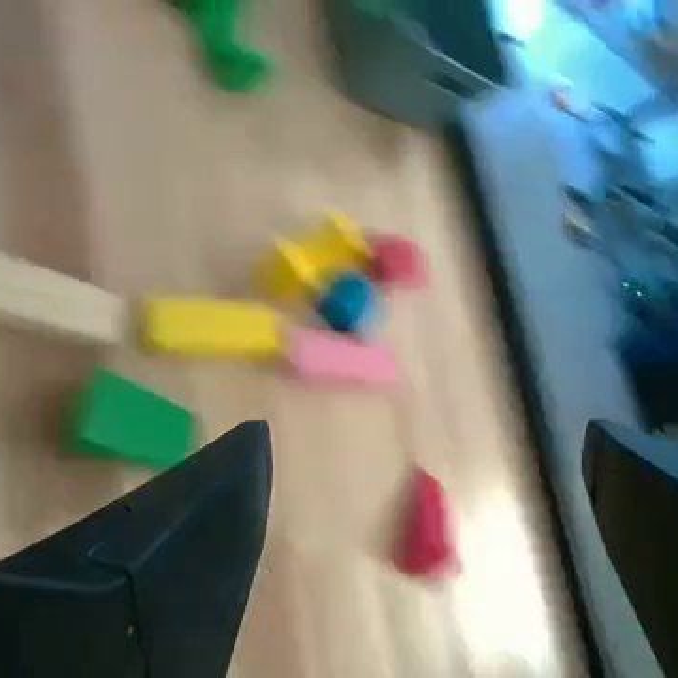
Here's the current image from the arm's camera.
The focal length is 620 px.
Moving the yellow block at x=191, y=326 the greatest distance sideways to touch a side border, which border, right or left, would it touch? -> Right
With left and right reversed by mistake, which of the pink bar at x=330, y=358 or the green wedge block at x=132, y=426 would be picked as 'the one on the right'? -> The green wedge block
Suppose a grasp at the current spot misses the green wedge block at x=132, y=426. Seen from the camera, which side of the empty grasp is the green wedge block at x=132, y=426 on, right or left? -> Left
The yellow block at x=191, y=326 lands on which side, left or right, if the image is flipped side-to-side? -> Right
